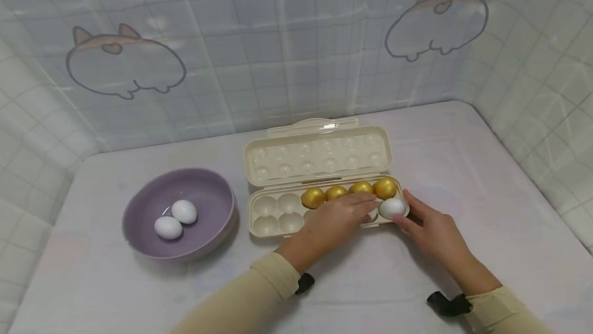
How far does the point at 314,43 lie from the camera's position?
60.0cm

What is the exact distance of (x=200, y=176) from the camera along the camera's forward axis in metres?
0.637

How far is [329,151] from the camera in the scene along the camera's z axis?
0.659 m

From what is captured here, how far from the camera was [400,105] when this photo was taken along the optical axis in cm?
79.4

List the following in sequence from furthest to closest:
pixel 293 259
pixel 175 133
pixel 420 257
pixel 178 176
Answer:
pixel 175 133 > pixel 178 176 > pixel 420 257 > pixel 293 259

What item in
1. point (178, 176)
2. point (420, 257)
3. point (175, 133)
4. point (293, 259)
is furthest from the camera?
point (175, 133)

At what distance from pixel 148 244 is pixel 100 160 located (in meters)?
0.352

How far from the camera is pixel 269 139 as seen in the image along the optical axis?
2.115 ft

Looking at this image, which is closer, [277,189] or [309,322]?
[309,322]

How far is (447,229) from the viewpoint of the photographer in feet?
1.666

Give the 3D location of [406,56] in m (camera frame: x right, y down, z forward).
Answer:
(0.237, -0.264, 0.657)

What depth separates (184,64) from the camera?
613 millimetres

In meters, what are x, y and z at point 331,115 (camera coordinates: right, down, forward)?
(0.090, -0.146, 0.790)

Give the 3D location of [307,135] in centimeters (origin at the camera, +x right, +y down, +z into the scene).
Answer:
(2.4, -7.3, 65.0)

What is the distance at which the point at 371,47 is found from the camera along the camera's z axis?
2.061ft

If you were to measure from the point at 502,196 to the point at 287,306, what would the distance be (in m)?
0.471

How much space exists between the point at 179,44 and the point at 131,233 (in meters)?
0.393

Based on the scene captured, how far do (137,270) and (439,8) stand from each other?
0.783m

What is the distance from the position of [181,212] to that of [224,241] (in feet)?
0.359

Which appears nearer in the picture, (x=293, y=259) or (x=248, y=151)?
(x=293, y=259)

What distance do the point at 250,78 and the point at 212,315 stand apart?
19.14 inches

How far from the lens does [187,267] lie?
0.599 meters

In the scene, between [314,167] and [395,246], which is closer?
[395,246]
